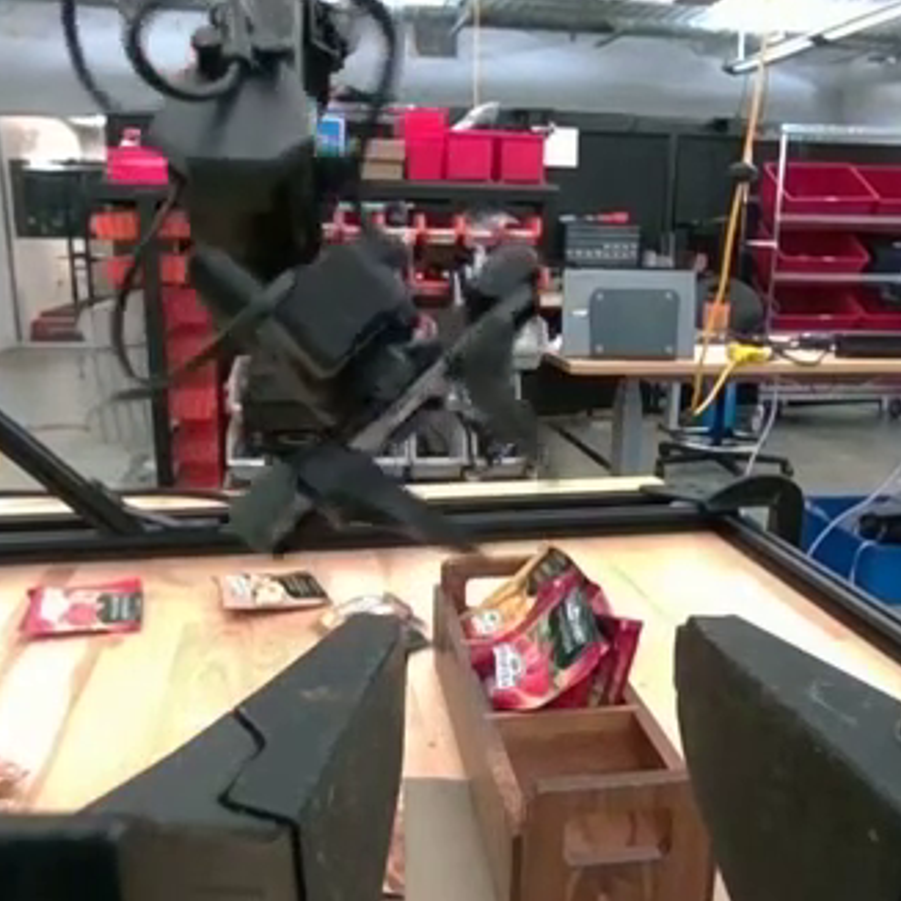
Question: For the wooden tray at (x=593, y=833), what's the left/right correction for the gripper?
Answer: right: 4.2 cm

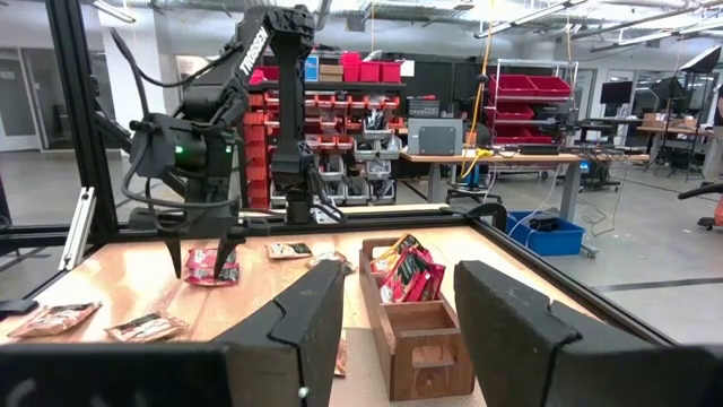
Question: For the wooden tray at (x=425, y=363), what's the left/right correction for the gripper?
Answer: right: 4.5 cm

